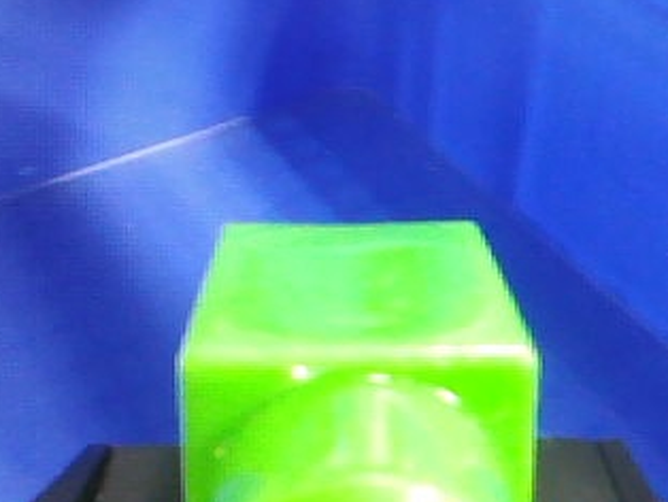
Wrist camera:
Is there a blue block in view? nope
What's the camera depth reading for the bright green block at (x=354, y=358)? 9.4 cm
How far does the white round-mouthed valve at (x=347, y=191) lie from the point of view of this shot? not found
